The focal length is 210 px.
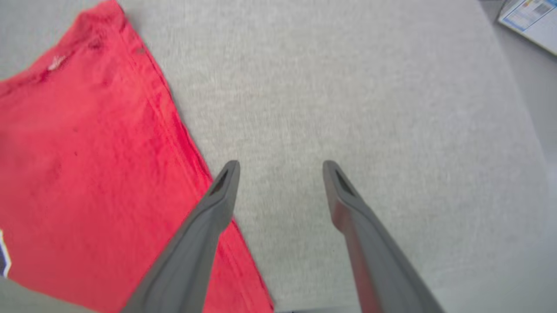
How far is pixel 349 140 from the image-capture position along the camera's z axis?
0.175 meters

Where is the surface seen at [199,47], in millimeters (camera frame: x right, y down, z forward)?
(-71, -99, 195)

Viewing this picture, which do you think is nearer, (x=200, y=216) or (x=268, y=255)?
(x=200, y=216)

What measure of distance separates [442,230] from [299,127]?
0.140 metres

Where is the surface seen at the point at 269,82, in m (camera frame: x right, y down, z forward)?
(-0.007, -0.063, 0.186)

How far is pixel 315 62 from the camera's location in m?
0.190

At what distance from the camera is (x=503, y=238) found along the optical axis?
161 millimetres

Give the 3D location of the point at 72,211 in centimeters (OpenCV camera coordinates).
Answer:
(-16.8, 4.7, 16.8)

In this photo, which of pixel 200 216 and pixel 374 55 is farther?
pixel 374 55

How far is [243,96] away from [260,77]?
24mm

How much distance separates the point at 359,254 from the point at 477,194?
0.169 m

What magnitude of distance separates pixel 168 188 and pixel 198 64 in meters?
0.112

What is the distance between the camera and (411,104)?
0.181 m

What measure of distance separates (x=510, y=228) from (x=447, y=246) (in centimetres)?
5.8

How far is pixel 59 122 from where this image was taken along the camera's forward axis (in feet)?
0.597

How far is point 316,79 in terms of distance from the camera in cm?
18.6

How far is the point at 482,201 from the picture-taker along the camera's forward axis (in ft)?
0.545

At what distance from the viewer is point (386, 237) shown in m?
0.067

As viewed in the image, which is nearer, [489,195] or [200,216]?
[200,216]

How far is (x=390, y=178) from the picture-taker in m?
0.171

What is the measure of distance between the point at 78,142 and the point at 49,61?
92mm
